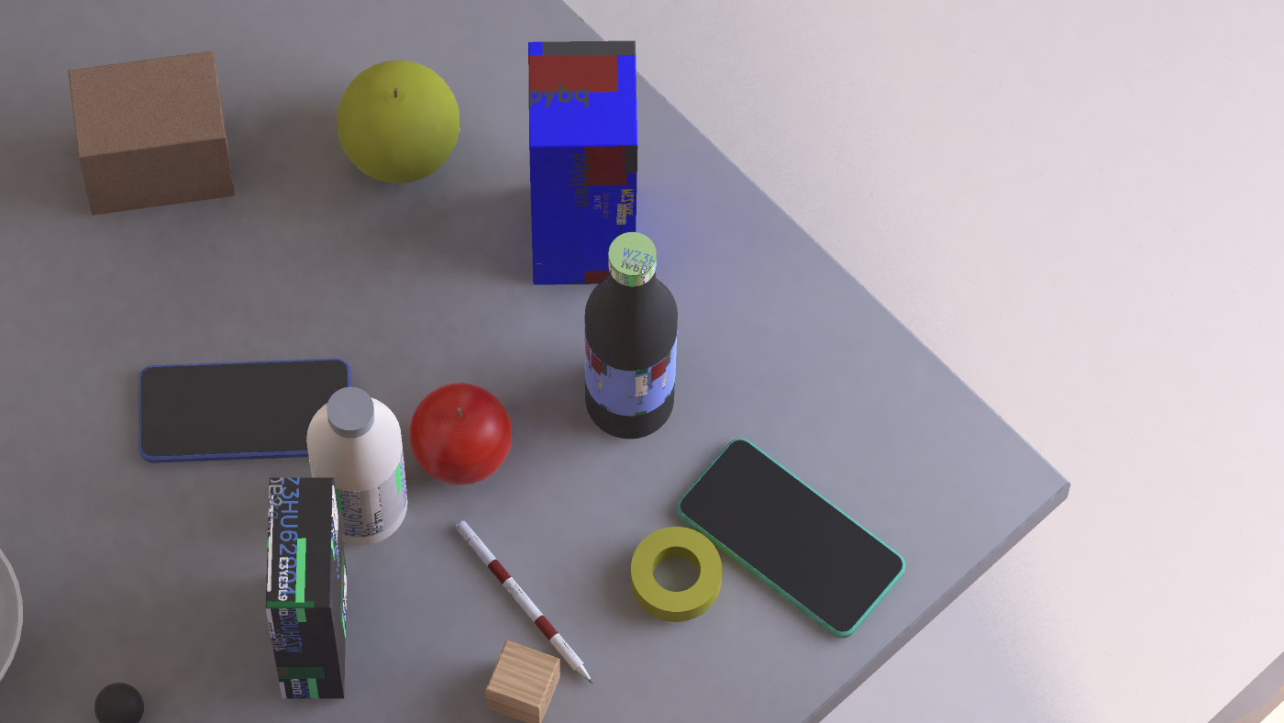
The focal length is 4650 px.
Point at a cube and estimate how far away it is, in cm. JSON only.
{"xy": [523, 683], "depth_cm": 300.5}
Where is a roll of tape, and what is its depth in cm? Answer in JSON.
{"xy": [685, 549], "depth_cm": 306.4}
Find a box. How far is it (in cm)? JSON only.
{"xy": [150, 132], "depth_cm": 310.0}
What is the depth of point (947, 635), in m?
3.90
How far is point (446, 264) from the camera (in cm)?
316.4
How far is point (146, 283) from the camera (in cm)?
315.6
